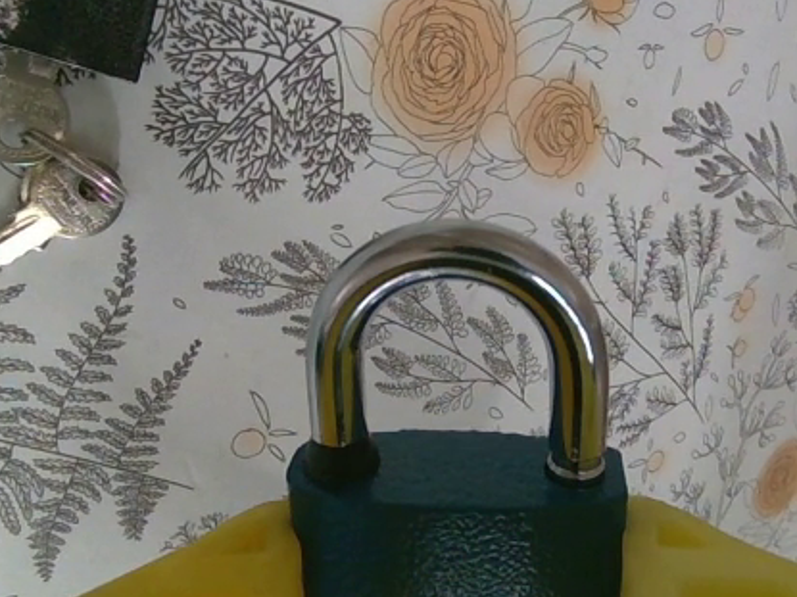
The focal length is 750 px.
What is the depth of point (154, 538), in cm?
17.5
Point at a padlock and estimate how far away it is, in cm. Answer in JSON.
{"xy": [461, 549], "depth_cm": 7.8}
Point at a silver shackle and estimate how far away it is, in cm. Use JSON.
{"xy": [461, 250], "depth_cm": 7.3}
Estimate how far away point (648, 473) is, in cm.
27.8
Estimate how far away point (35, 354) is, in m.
0.149
